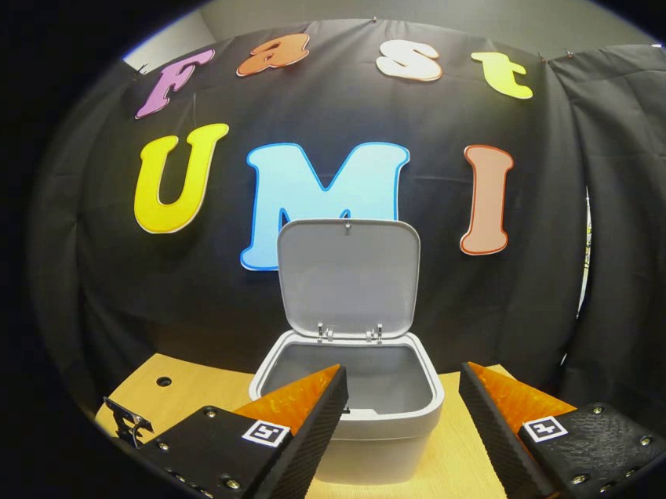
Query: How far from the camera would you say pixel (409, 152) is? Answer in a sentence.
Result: Pixel (409, 152) has a depth from the camera of 524 millimetres.
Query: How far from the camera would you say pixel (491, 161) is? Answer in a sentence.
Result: Pixel (491, 161) has a depth from the camera of 512 millimetres.
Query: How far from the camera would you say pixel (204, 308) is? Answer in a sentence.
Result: Pixel (204, 308) has a depth from the camera of 596 millimetres.
